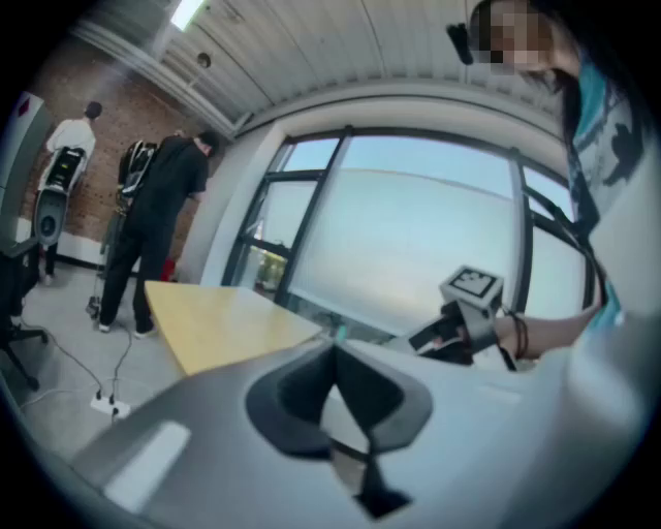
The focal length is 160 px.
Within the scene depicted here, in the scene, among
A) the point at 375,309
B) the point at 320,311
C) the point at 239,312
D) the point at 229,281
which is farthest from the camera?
the point at 229,281

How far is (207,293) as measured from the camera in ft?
2.091

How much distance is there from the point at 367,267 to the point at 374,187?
72.5 centimetres

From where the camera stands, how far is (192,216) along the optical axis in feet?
6.576

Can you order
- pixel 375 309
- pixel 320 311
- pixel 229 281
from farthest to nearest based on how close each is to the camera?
pixel 229 281 → pixel 320 311 → pixel 375 309

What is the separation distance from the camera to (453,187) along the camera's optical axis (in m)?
1.025

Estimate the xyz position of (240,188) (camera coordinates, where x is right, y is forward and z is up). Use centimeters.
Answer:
(-108.8, 159.5, 90.2)

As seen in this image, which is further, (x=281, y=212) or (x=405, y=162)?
(x=281, y=212)

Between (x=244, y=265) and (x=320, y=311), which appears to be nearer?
(x=320, y=311)

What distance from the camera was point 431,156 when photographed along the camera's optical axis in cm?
114.3

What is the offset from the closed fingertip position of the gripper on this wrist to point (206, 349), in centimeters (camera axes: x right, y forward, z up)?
(-34.1, 20.6, -17.4)

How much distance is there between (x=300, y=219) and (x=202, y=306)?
126.3 cm

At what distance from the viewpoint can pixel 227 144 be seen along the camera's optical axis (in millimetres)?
2044

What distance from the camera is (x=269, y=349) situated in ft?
1.453

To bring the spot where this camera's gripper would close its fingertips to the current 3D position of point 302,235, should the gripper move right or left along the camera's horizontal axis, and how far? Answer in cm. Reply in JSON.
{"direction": "left", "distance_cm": 26.7}

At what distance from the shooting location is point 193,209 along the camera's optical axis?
1.982 metres

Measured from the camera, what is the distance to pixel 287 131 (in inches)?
68.35

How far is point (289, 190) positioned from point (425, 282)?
5.621 feet

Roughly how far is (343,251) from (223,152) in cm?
282.0

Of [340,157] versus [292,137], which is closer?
[340,157]

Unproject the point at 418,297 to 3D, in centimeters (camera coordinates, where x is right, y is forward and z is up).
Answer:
(61.4, 100.5, -23.2)

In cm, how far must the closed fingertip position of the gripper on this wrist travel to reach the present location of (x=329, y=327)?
127.3

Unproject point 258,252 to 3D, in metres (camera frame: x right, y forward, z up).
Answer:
(-0.924, 1.868, 0.147)

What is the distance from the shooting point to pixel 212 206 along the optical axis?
1.767 meters

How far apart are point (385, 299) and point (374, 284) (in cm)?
13.6

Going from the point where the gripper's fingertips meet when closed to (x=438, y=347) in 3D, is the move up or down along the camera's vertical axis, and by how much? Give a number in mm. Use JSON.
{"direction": "down", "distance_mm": 40}

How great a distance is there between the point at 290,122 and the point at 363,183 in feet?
4.483
